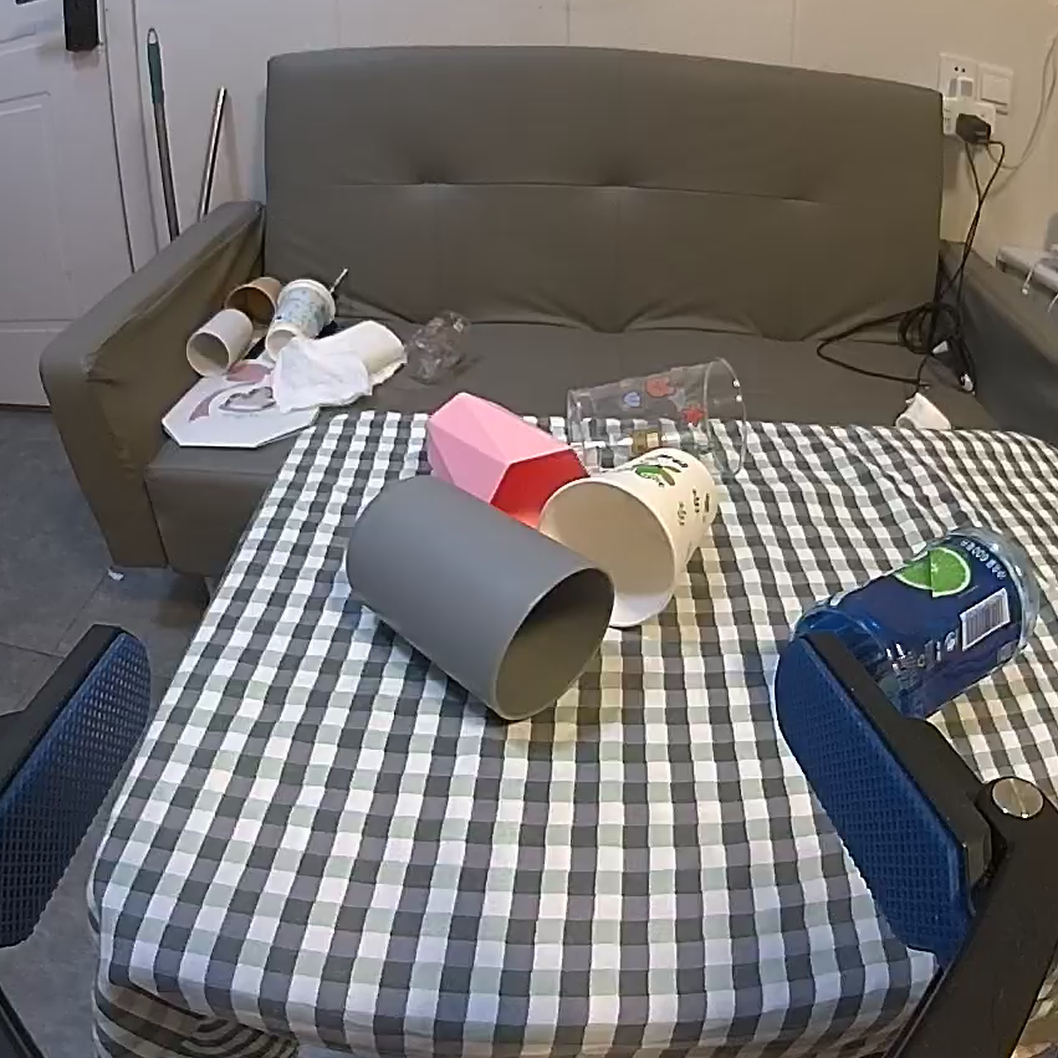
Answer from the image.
Prompt: Supposing the image were spun a quarter turn twice, would the gray cup near <478, 612> lie to the left or right of the white leaf-print cup near <639, 531>?
1: left
2: right
Response: 2

Prompt: In a frame centered on the white leaf-print cup near <639, 531> with image x pointing right, is the x coordinate of the gray cup near <478, 612> negative or positive?
1: positive
2: negative
Response: 2

